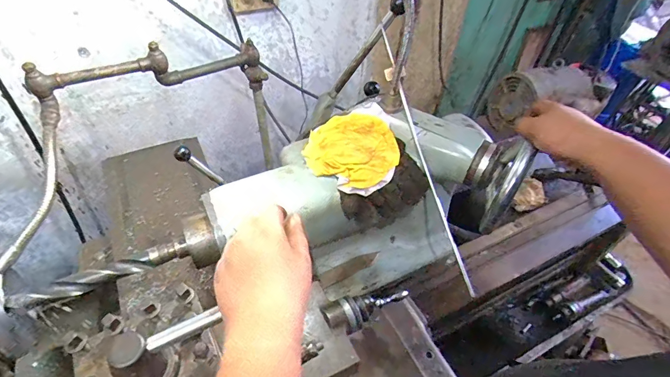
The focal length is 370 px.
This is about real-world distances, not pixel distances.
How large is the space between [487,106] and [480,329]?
0.993m

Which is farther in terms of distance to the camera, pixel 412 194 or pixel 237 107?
pixel 237 107

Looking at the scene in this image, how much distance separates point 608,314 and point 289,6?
1.766 m

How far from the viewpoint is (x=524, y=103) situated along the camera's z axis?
1.487m

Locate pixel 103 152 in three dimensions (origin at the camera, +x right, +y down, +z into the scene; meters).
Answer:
(-0.664, -0.104, 1.059)

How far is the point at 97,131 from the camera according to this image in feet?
3.339

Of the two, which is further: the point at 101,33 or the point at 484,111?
the point at 484,111

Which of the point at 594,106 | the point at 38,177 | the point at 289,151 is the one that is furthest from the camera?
the point at 594,106

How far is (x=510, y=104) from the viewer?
1518 millimetres

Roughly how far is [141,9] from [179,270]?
61.5 cm

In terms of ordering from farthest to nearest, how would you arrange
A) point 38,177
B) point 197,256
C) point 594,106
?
point 594,106 > point 38,177 > point 197,256

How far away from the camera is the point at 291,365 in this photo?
0.979 ft

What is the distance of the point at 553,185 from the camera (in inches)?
42.77

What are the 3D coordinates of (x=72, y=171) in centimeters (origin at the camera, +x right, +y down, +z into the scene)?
(-74.9, -4.8, 105.3)

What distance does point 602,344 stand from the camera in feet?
4.486

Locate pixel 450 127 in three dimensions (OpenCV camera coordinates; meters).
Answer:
(0.192, -0.101, 0.617)

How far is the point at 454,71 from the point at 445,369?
3.717 ft

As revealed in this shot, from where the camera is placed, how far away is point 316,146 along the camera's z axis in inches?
23.37

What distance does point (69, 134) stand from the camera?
3.255 ft

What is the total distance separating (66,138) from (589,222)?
53.23 inches

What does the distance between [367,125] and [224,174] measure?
825 mm

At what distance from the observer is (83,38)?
0.852 meters
